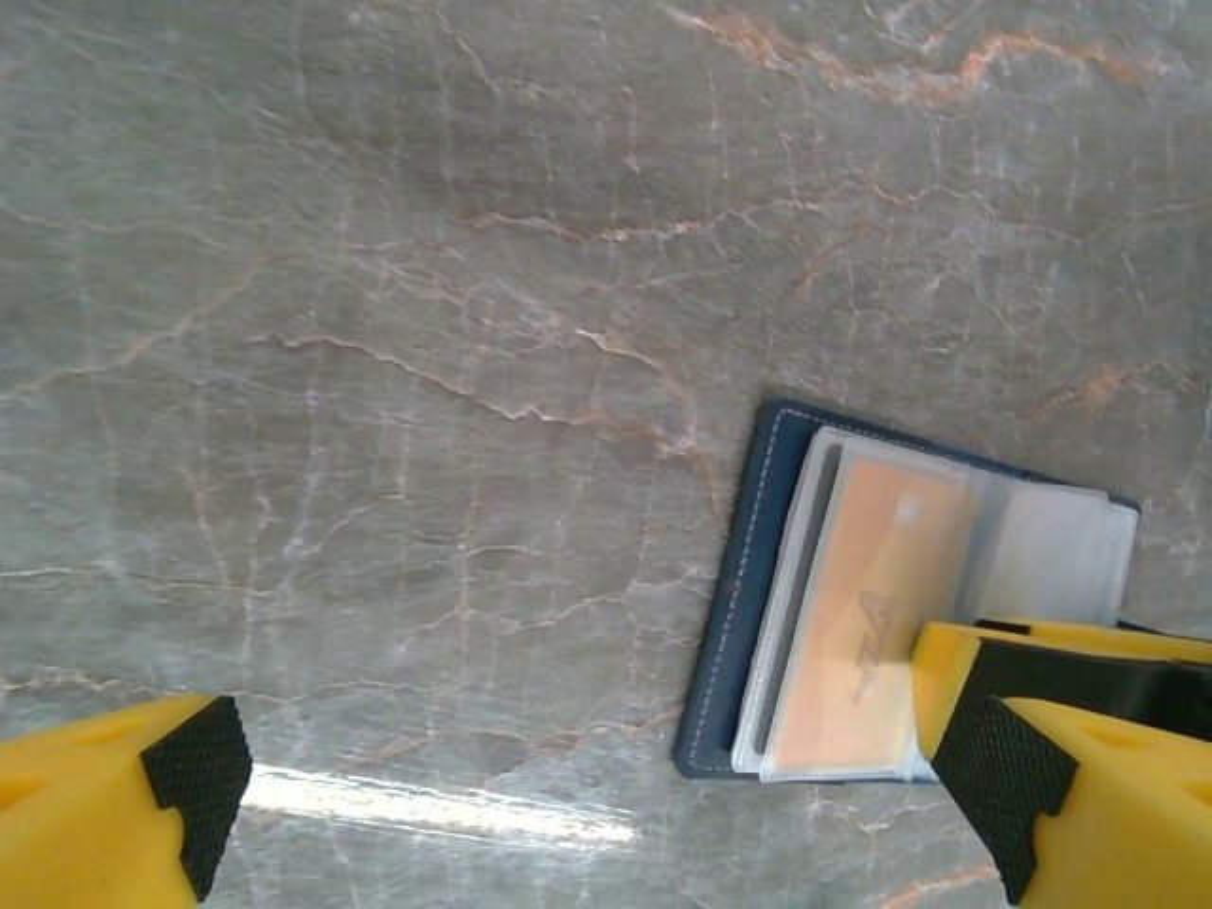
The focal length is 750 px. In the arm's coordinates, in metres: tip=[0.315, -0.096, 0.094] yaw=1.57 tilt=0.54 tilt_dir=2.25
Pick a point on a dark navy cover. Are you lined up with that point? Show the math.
Dark navy cover: pixel (788, 425)
Spot straight below the gripper: (453, 569)
Offset right in the picture ≈ 0.088 m
Offset up in the picture ≈ 0.030 m
Picture right, in the arm's axes = (cos(yaw), sin(yaw)) = (cos(1.57), sin(1.57)) = (0.001, 1.000)
Picture up, in the arm's axes = (-sin(yaw), cos(yaw)) = (-1.000, 0.001)
Move = offset right × picture right + offset up × picture up = 0.088 × (0.001, 1.000) + 0.030 × (-1.000, 0.001) = (-0.030, 0.088) m
New position = tip + move = (0.315, -0.096) + (-0.030, 0.088) = (0.285, -0.008) m
Distance to move = √((-0.030)² + 0.088²) = 0.093 m
Lined up (within 0.02 m)? 0.093 ≥ 0.02, so no
